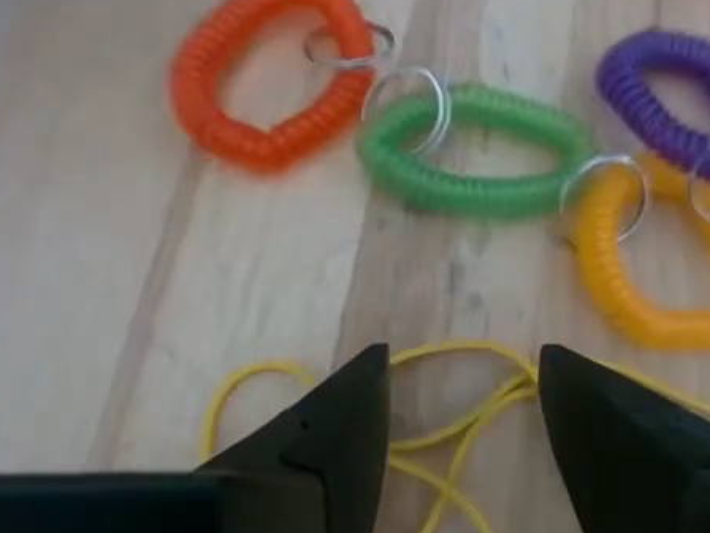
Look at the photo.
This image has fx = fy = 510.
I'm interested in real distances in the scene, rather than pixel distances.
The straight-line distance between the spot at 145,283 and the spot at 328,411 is 0.075 metres.
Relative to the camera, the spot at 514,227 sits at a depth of 0.131 metres.
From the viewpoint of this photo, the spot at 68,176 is 0.138 metres away.
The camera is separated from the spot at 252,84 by 0.141 metres.
